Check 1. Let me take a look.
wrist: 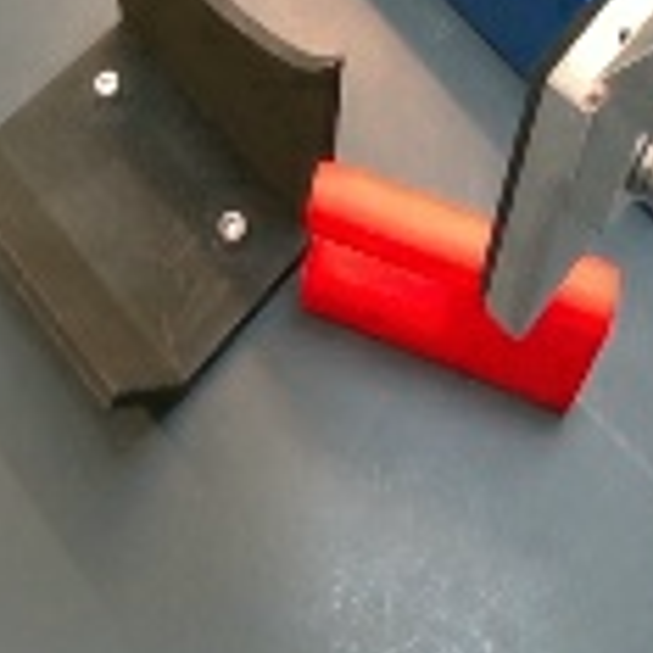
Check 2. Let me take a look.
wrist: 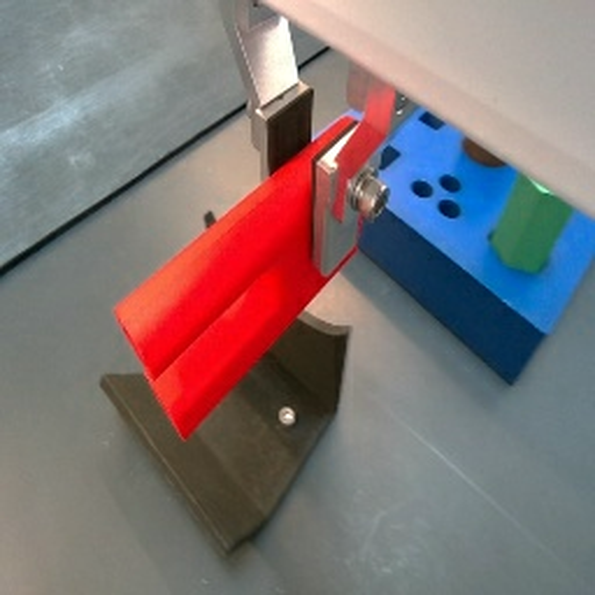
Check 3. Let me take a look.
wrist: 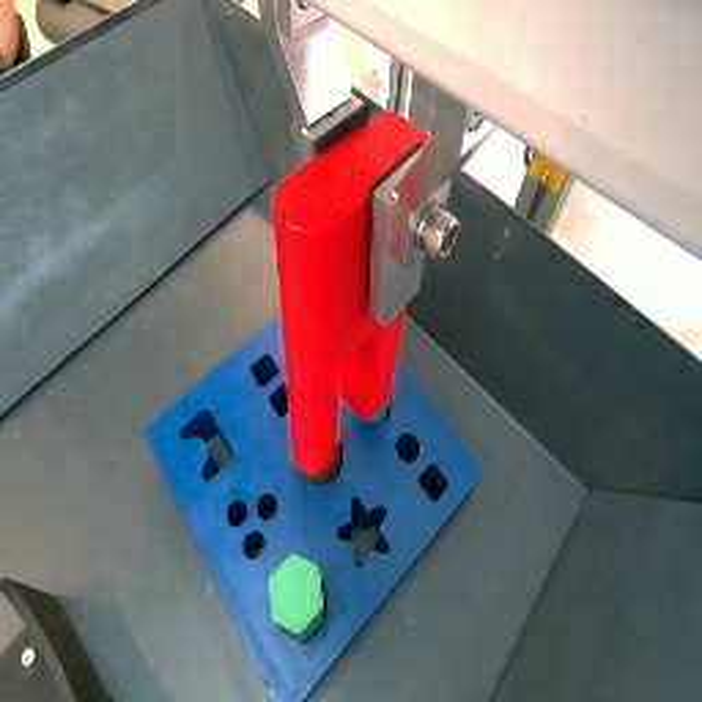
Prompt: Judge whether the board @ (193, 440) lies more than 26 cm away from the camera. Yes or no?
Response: yes

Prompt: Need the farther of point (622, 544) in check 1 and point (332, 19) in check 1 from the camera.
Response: point (332, 19) in check 1

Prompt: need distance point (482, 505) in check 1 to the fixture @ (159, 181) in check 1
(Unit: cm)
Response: 15.2 cm

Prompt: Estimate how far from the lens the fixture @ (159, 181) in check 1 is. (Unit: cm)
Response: 33.9 cm

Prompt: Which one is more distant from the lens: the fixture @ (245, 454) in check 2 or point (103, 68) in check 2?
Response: point (103, 68) in check 2

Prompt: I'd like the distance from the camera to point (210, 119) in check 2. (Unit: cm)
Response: 43.8 cm

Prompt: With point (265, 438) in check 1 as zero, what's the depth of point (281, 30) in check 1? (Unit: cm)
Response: 7.4 cm

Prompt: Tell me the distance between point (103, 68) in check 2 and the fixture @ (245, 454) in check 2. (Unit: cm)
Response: 33.9 cm

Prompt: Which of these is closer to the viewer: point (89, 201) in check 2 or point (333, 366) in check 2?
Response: point (333, 366) in check 2

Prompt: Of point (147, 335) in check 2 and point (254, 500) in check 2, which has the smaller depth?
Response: point (147, 335) in check 2

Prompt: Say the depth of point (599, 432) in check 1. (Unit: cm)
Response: 31.9 cm

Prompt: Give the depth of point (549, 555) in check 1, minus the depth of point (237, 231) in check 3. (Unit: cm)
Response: -26.8 cm

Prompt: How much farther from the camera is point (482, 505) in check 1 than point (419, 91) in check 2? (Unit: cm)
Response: 23.7 cm

